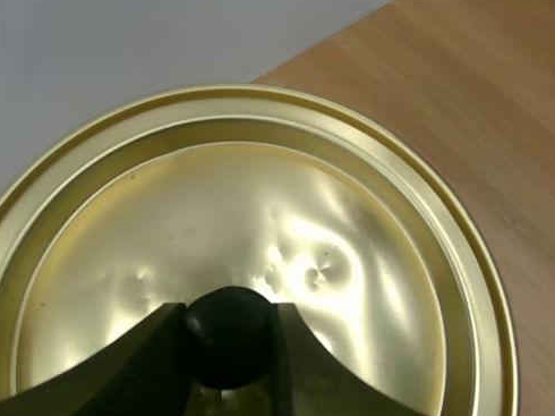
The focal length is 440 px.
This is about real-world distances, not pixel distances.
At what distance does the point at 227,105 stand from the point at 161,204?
4.0 centimetres

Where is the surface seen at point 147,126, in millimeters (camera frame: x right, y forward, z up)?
(-44, 148, 27)

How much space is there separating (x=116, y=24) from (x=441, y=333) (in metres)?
0.28

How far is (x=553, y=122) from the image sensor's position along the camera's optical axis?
1.288ft

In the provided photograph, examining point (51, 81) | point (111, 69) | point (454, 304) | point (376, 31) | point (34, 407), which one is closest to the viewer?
point (34, 407)

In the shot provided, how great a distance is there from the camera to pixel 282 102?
0.497ft

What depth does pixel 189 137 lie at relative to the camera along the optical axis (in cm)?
15.3

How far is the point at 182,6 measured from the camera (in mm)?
317

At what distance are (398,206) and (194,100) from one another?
0.254 ft

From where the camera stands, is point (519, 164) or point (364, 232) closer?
point (364, 232)

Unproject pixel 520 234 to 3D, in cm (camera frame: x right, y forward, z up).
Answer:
(19.3, 34.9, -2.1)

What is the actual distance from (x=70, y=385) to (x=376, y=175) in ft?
0.35

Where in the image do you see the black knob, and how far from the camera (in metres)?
(230, 330), 0.116 metres

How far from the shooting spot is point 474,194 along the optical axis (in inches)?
14.40

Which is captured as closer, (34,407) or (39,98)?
(34,407)

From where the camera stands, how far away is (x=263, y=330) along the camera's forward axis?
11.8cm

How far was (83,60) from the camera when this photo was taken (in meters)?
0.30

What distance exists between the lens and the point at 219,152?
155 millimetres
